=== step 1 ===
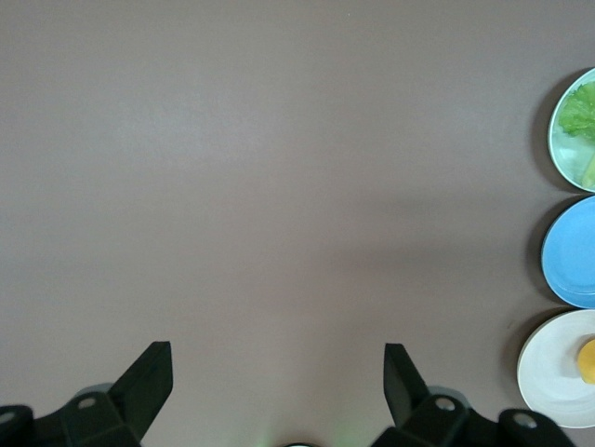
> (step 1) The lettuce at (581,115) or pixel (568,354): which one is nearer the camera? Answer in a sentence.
The lettuce at (581,115) is in front.
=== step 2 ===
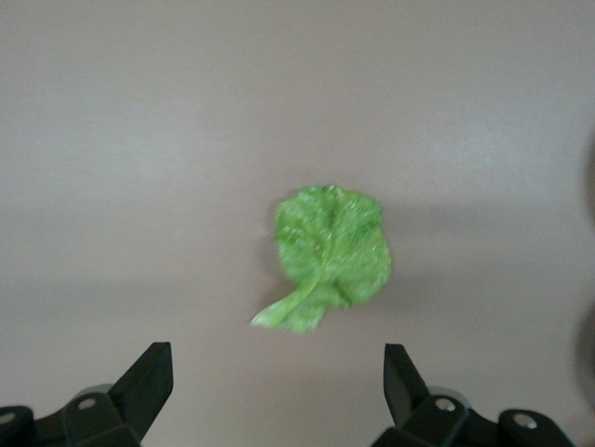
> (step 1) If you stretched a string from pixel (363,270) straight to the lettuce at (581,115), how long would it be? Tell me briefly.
Approximately 42 cm.
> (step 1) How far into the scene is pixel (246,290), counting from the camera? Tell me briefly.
Somewhere near 64 cm.
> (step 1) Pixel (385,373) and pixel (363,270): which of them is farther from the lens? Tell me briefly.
pixel (363,270)
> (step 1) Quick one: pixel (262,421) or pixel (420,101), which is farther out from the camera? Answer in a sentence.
Pixel (262,421) is farther.
